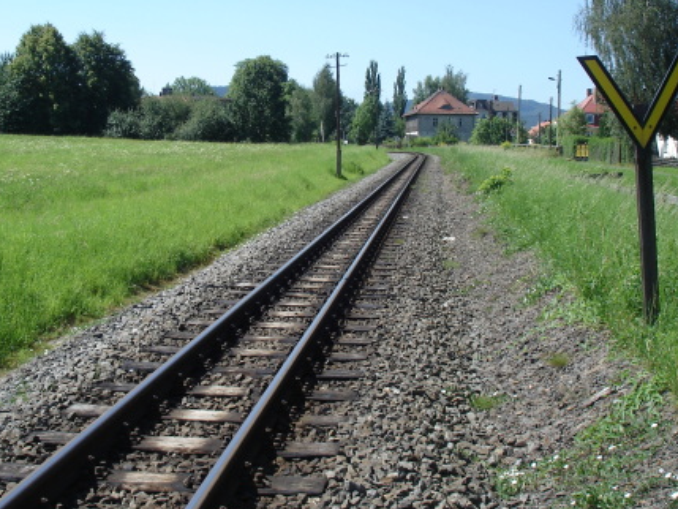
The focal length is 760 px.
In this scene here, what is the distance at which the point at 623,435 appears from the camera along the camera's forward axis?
4819 millimetres

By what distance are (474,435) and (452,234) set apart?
11292 millimetres

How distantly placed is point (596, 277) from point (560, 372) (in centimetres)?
166

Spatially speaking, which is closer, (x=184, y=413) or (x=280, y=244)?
(x=184, y=413)

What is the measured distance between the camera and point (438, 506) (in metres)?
4.33

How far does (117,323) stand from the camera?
8.64 meters

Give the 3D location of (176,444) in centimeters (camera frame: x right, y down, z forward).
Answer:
(-108, 126, 499)

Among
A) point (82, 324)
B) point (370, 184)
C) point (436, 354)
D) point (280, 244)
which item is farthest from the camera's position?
point (370, 184)

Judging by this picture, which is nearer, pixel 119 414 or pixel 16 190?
pixel 119 414

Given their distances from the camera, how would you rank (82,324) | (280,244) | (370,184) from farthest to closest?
(370,184)
(280,244)
(82,324)

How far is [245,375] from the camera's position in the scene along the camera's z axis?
6.59 m

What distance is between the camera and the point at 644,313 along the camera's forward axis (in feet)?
20.4

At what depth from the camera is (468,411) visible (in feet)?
19.7

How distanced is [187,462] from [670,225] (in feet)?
22.8

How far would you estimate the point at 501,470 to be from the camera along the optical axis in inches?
194

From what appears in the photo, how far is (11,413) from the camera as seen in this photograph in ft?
18.7

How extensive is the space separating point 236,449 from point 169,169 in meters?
29.4

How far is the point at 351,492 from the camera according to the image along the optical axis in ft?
14.5

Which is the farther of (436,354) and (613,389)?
(436,354)

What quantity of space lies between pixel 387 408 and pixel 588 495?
1.90 metres

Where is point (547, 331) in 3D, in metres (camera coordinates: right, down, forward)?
(2.07, 0.76, 7.63)

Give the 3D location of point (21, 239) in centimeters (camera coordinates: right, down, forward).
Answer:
(-483, -23, 1136)

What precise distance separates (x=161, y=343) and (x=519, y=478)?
4.13m
